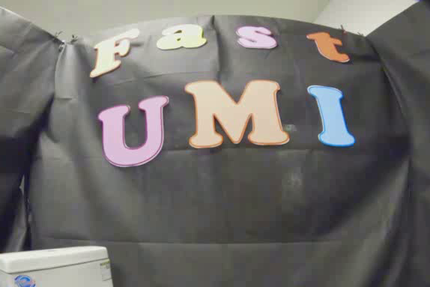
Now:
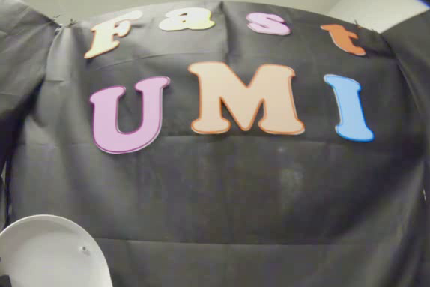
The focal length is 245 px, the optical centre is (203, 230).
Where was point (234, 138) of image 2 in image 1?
[227, 150]
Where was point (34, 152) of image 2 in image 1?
[50, 166]
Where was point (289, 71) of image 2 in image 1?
[275, 85]
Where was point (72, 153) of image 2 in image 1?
[84, 167]
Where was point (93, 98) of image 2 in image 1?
[101, 116]
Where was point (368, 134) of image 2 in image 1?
[350, 139]
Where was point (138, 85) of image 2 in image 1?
[141, 104]
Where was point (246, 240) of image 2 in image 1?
[241, 240]
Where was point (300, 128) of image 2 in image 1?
[285, 138]
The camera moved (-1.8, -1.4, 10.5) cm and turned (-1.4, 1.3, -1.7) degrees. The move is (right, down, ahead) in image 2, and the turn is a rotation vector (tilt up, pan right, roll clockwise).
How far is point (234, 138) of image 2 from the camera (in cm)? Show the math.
In image 1: (227, 150)
Lens distortion: too large to triangulate
Estimated depth ≈ 66.3 cm
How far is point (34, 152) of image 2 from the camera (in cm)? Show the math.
In image 1: (50, 166)
Lens distortion: too large to triangulate
Estimated depth ≈ 70.5 cm
